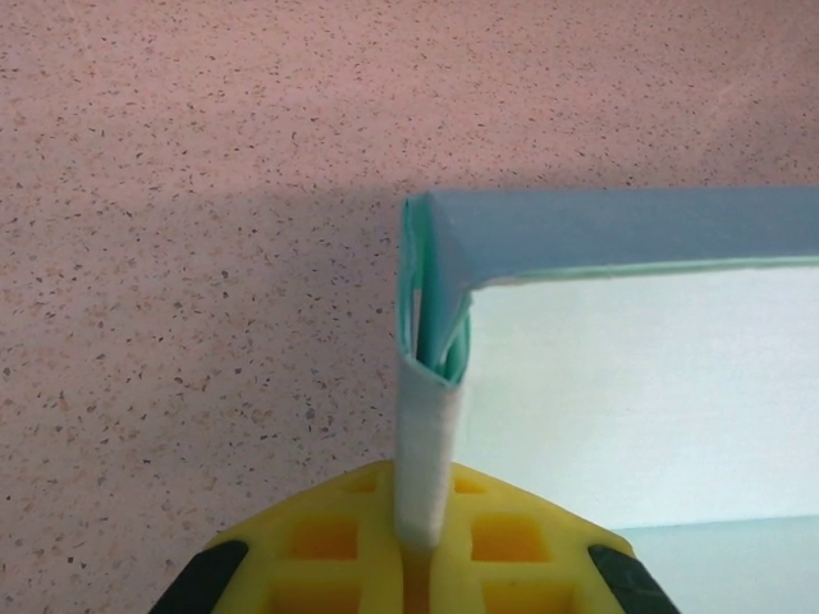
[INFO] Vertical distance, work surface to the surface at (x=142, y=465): 0.000 metres
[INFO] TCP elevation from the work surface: 0.132 metres
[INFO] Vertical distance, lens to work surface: 0.228 metres
